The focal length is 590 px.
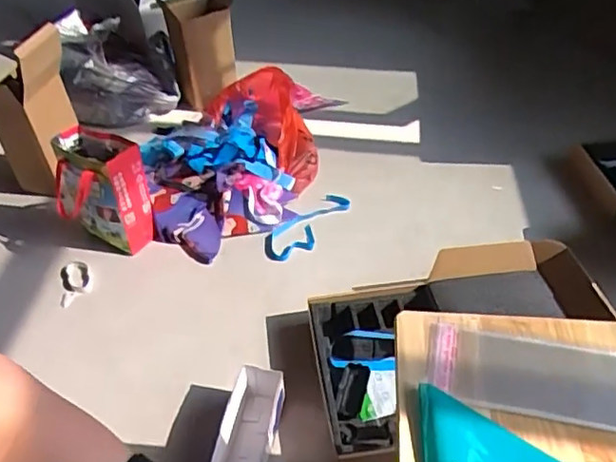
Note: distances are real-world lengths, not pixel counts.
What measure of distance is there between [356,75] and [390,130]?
0.23 m

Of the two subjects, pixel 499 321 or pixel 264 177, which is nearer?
pixel 499 321

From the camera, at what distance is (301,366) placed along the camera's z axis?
4.138 feet

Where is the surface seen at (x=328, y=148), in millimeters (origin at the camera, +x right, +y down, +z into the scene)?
(62, -250, 1782)

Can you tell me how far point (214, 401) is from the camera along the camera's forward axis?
45.60 inches

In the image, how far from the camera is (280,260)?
1455 mm

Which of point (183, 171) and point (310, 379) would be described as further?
point (183, 171)

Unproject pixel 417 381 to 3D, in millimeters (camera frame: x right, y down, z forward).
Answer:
(109, 150, 582)

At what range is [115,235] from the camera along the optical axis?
1.44 m

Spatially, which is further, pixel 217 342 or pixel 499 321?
pixel 217 342

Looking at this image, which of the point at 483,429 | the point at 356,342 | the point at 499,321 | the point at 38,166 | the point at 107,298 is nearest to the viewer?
the point at 483,429

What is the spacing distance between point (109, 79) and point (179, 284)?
0.81 meters

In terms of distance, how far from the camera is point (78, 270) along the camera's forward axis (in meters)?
1.43

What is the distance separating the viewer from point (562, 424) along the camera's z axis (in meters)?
0.55

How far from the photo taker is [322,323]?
1248mm

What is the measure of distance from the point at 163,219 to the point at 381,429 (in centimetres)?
80.2

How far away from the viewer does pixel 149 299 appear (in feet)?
4.52

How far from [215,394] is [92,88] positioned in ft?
3.62

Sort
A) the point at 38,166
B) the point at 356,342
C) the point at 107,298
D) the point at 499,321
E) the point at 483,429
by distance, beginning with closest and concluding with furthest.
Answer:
the point at 483,429 → the point at 499,321 → the point at 356,342 → the point at 107,298 → the point at 38,166

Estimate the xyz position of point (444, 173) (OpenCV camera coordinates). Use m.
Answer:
(0.381, -0.161, 1.642)

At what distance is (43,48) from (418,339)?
4.038 feet

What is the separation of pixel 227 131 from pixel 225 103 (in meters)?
0.10

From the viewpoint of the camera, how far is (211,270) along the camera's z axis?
1.46m
